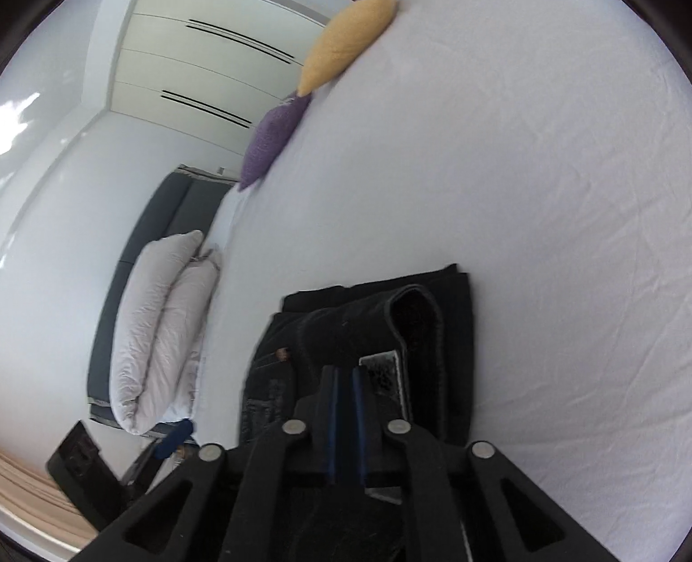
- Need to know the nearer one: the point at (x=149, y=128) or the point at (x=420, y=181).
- The point at (x=420, y=181) is nearer the lens.
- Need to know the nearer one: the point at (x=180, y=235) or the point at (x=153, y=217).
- The point at (x=180, y=235) is nearer the lens.
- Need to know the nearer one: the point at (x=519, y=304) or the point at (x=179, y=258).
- The point at (x=519, y=304) is nearer the lens.
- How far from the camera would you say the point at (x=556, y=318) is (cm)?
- Its depth is about 8.3 cm.
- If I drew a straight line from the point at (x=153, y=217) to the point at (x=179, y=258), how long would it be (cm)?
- Estimated: 86.3 cm.
